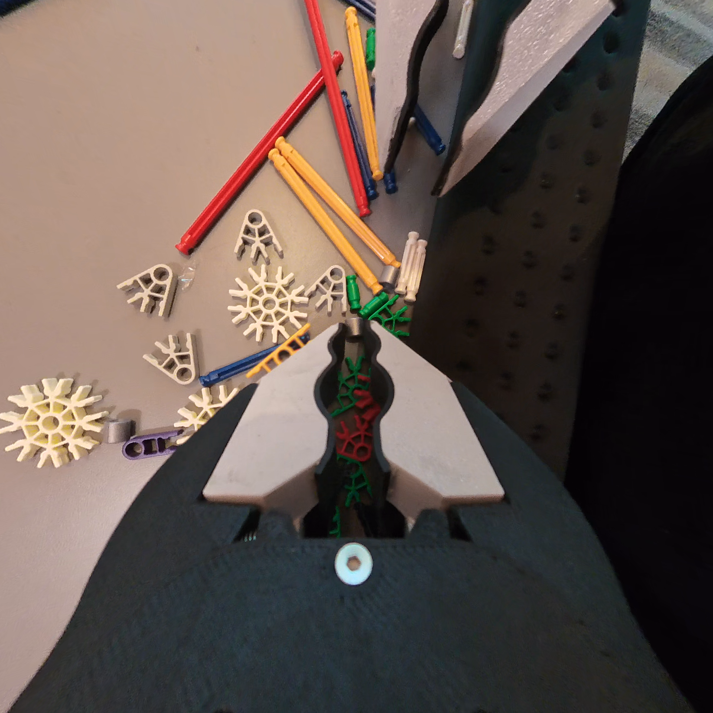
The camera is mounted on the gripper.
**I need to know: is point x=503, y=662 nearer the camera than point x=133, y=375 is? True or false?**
True

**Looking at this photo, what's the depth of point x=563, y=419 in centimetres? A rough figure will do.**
Maybe 16 cm.

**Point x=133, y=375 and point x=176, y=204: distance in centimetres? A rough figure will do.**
approx 8 cm

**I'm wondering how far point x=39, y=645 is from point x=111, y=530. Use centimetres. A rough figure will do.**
Close to 5 cm.

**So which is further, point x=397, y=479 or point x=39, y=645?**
My answer is point x=39, y=645.

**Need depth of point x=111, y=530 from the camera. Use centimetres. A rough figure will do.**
Its depth is about 14 cm.

